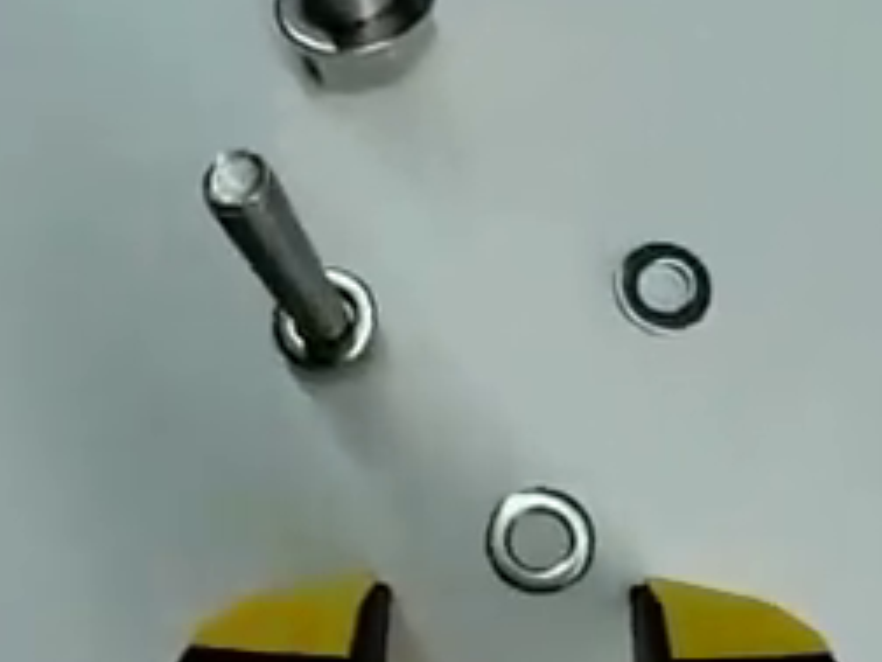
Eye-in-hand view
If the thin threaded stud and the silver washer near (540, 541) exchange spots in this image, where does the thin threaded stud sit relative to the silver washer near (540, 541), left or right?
right
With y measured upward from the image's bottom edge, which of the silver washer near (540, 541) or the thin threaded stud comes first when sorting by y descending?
the thin threaded stud
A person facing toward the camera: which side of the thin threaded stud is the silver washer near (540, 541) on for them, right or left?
left
